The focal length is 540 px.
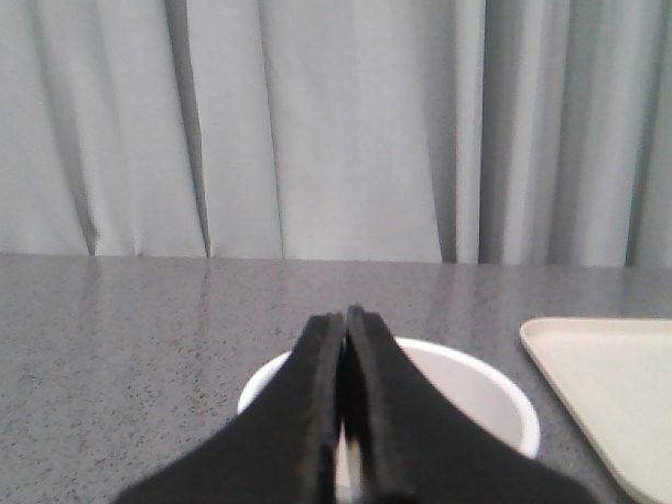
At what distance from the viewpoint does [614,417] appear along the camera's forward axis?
1.068 ft

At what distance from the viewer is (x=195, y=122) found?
2.026 feet

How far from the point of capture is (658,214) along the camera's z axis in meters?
0.655

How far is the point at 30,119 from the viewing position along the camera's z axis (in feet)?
2.016

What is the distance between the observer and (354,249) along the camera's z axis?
0.647 metres

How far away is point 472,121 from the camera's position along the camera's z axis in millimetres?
602

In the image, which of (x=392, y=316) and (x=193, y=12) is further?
(x=193, y=12)

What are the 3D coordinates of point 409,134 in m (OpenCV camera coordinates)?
(0.083, -0.133, 0.604)

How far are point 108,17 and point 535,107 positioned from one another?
0.479m

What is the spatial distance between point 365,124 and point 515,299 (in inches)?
9.82

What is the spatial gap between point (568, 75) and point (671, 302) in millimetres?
275

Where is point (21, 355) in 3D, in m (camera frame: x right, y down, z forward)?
(-0.228, 0.075, 0.404)

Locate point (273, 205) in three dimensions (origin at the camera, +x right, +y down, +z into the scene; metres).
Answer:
(-0.073, -0.055, 0.634)

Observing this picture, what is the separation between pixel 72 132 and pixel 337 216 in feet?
1.063

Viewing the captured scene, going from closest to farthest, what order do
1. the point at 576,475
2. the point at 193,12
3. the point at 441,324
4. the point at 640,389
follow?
the point at 576,475
the point at 640,389
the point at 441,324
the point at 193,12

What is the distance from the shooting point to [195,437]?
308 millimetres

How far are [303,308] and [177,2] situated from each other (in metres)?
0.365

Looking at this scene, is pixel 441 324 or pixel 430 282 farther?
pixel 430 282

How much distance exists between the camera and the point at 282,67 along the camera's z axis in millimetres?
610

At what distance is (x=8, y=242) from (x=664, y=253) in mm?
796

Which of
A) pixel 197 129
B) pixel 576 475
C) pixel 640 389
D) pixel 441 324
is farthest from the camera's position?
pixel 197 129

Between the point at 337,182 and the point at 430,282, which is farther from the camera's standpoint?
the point at 337,182

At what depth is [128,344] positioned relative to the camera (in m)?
0.421
